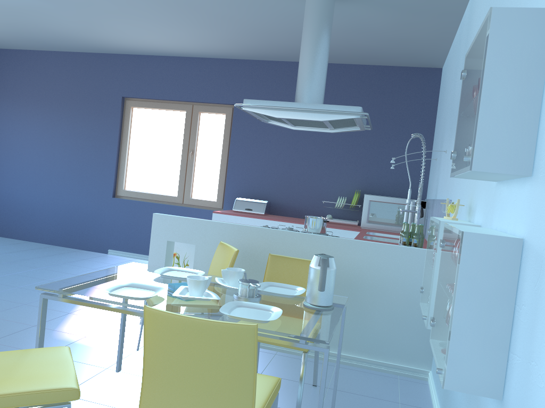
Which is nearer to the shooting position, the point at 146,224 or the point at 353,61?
the point at 353,61

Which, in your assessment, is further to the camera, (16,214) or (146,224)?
(16,214)

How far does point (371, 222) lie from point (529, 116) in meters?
3.53

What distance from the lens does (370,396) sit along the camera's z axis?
2.58 metres

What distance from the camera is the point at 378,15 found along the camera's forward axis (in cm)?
369

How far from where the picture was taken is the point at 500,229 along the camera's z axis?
156cm

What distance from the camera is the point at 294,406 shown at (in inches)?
92.9

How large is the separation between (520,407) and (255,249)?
215 cm

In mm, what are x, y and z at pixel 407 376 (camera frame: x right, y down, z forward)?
(837, 1067, 2915)

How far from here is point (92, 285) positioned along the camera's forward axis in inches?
77.8

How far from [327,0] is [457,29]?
124 cm

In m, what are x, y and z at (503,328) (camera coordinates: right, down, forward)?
(0.63, 0.34, 1.29)

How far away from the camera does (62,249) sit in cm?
587

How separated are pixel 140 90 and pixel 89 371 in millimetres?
4048

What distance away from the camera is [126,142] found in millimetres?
5888

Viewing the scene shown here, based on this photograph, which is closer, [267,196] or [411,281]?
[411,281]

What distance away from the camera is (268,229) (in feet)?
10.3

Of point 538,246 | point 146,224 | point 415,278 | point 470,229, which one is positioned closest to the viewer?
point 538,246

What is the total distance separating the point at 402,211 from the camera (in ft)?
12.7

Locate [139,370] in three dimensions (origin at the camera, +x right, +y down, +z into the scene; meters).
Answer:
(-0.73, 0.91, 2.59)

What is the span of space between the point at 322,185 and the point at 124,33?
8.70 ft

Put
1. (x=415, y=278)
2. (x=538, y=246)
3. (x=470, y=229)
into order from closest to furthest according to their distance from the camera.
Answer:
(x=538, y=246), (x=470, y=229), (x=415, y=278)

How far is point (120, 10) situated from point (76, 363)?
3.10m
